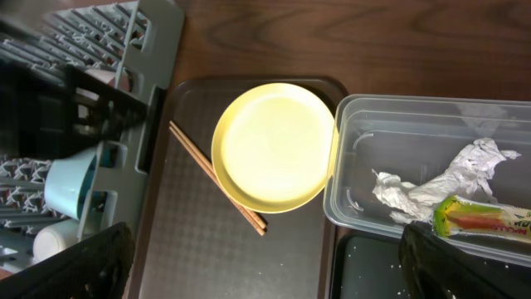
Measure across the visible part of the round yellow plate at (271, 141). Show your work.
Actual size: about 18.9 cm
Opposite edges: (262, 212), (281, 83)
Apparent size = sqrt((281 - 262)^2 + (212 - 83)^2) = 130 px
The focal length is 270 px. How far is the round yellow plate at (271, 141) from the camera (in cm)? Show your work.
Distance = focal length * actual size / apparent size = 270 * 18.9 / 130 = 39.3 cm
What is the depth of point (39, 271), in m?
0.061
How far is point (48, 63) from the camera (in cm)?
56.6
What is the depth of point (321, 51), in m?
0.405
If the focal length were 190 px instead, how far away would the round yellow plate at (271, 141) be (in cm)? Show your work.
Distance = focal length * actual size / apparent size = 190 * 18.9 / 130 = 27.6 cm
